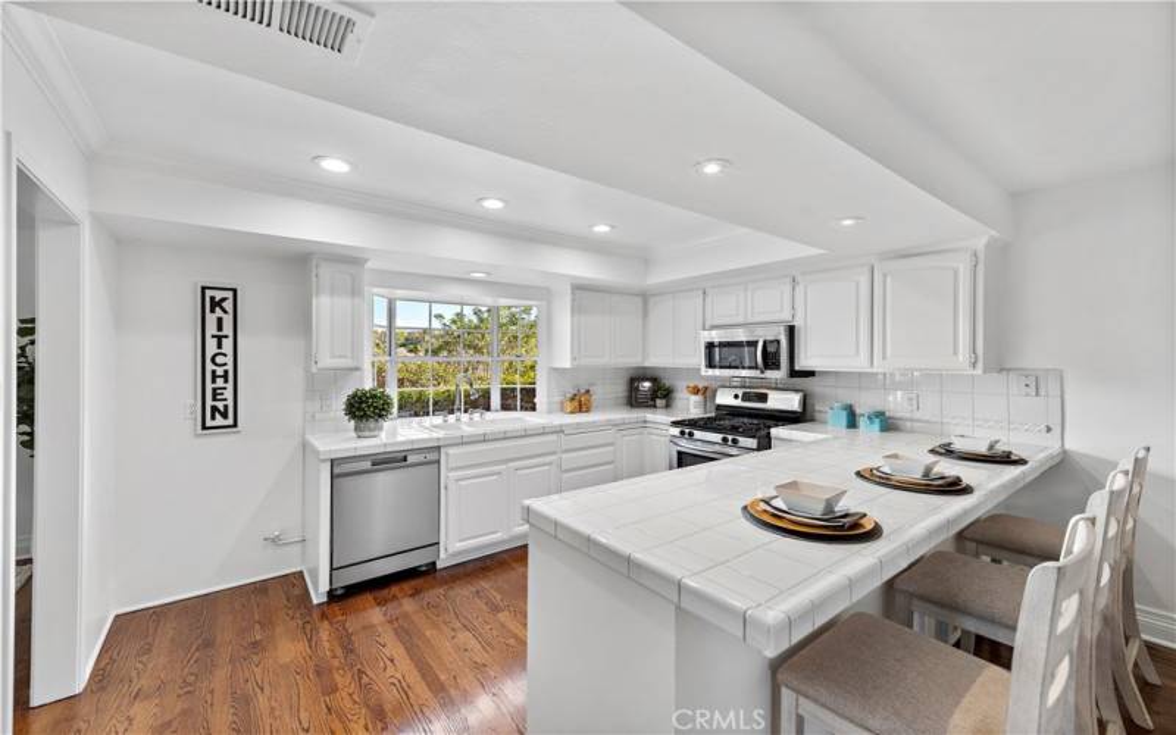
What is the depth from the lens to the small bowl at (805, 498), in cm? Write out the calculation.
Edge pixels: (774, 489), (842, 500)
Physical size across the line of sight ≈ 20.1 cm
Size in the image = √((842 − 774)² + (500 − 489)²) = 69 px
Focal length ≈ 510 px
Distance = focal length × physical size / size in the image = 510 × 20.1 / 69 = 148.6 cm
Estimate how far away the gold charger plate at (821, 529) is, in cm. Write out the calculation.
Edge pixels: (743, 513), (882, 532)
Physical size across the line of sight ≈ 39.0 cm
Size in the image = √((882 − 743)² + (532 − 513)²) = 140 px
Distance = focal length × physical size / size in the image = 510 × 39.0 / 140 = 142.1 cm
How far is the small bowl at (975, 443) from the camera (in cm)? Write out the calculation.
Edge pixels: (950, 442), (999, 447)
Physical size across the line of sight ≈ 23.9 cm
Size in the image = √((999 − 950)² + (447 − 442)²) = 49 px
Distance = focal length × physical size / size in the image = 510 × 23.9 / 49 = 248.8 cm
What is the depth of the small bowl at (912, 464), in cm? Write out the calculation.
Edge pixels: (881, 461), (935, 470)
Physical size across the line of sight ≈ 21.0 cm
Size in the image = √((935 − 881)² + (470 − 461)²) = 55 px
Distance = focal length × physical size / size in the image = 510 × 21.0 / 55 = 194.7 cm
